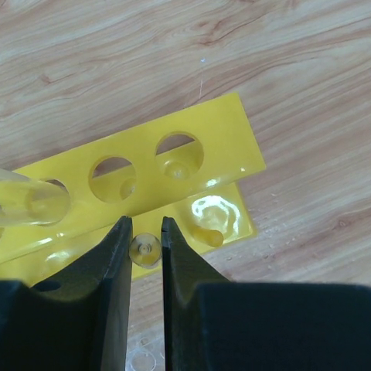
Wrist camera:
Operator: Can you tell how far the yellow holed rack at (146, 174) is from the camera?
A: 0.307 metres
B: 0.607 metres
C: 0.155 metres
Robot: C
